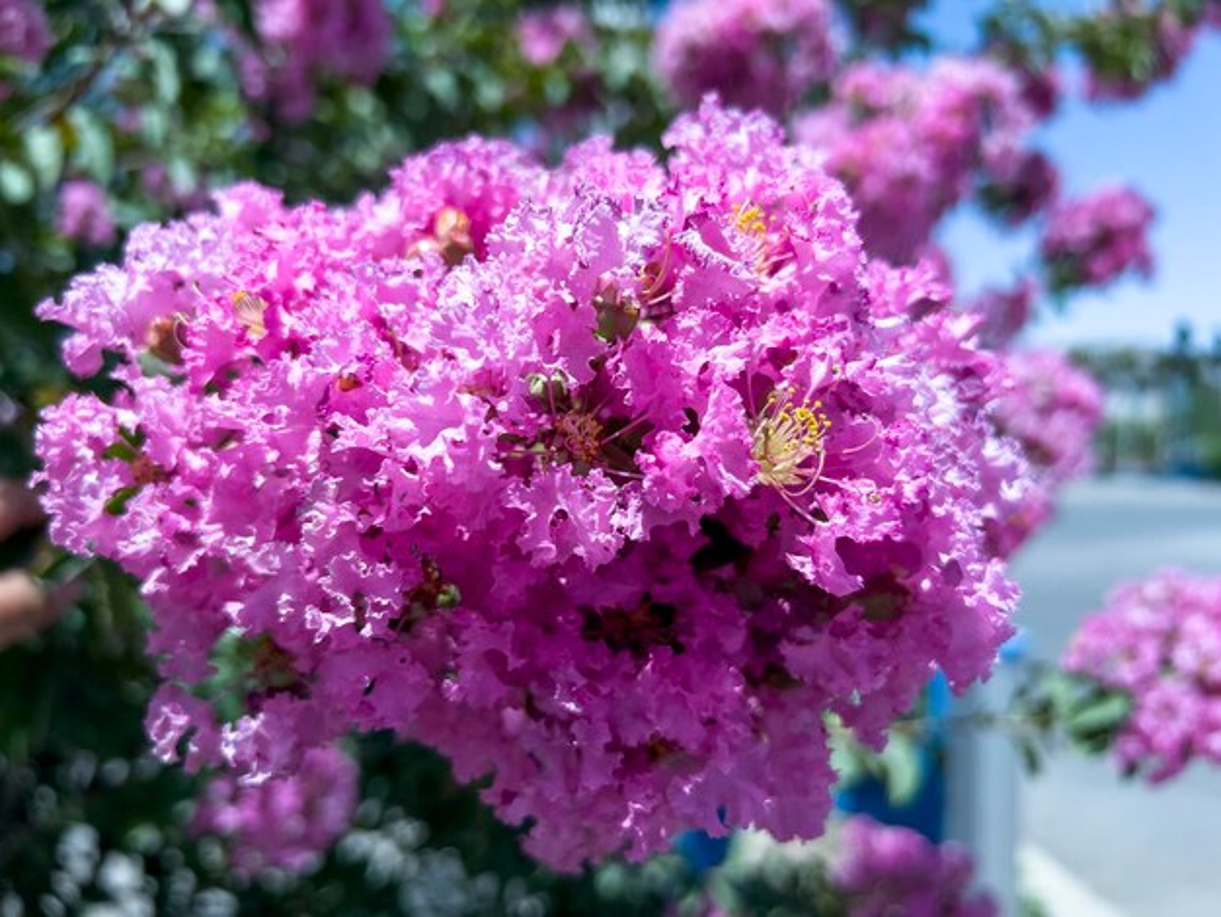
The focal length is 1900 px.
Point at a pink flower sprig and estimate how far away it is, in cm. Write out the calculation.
Location: (925, 145)
Edge pixels: (798, 139), (1024, 141)
Apparent size = sqrt((1024 - 798)^2 + (141 - 139)^2) = 226 px
Real size: about 10.2 cm
Distance = focal length * real size / apparent size = 1900 * 10.2 / 226 = 85.8 cm
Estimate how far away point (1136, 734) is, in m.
0.651
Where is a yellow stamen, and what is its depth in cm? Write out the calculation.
Location: (788, 441)
Edge pixels: (787, 490), (790, 389)
Apparent size = sqrt((790 - 787)^2 + (490 - 389)^2) = 101 px
Real size: about 1.9 cm
Distance = focal length * real size / apparent size = 1900 * 1.9 / 101 = 35.7 cm
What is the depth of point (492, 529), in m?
0.363
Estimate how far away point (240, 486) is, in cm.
37.2
